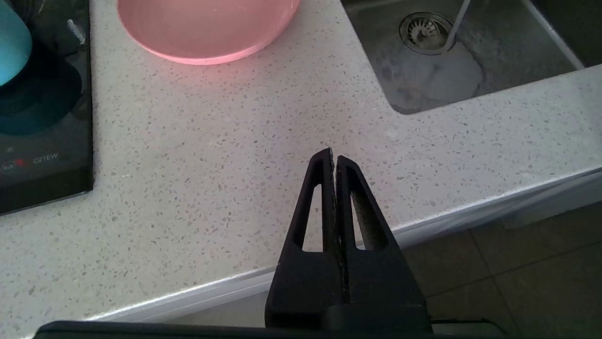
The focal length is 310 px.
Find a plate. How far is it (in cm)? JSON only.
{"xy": [207, 26], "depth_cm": 34.1}
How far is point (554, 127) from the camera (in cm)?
29.2
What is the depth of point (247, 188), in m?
0.272
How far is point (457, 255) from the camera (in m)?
1.079
